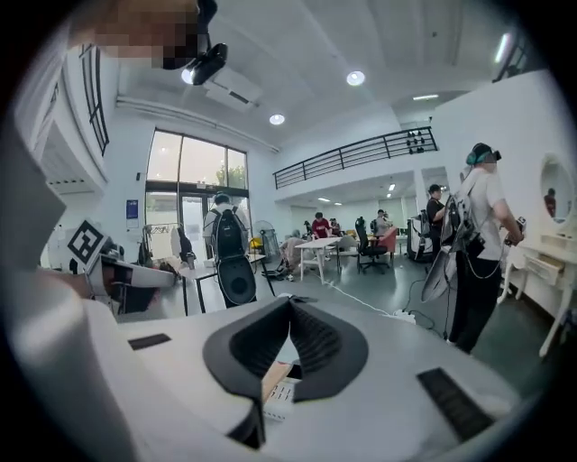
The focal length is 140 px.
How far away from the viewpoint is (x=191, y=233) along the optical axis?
3.440 metres

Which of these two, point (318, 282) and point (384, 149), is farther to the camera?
point (384, 149)

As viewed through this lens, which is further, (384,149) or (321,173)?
(321,173)

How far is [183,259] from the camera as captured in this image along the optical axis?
9.464ft

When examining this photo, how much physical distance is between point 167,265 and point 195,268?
6.433ft

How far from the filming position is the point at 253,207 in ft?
16.019

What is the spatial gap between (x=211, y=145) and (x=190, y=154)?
870 millimetres

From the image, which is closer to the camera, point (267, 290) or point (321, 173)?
point (267, 290)

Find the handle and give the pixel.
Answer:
[273,374]

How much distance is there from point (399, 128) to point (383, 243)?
11.453ft

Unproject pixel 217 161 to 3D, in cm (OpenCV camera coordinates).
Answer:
(-248.2, -228.3, 414.6)

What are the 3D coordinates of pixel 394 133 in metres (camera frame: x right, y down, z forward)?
(3.087, -2.766, 2.892)

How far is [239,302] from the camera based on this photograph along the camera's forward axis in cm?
123.1

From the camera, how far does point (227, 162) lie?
444.8 centimetres

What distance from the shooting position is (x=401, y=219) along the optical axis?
3.830 m

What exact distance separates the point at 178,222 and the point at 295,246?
10.641 feet

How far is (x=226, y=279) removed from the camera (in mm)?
1230

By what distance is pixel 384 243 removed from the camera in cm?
257.7
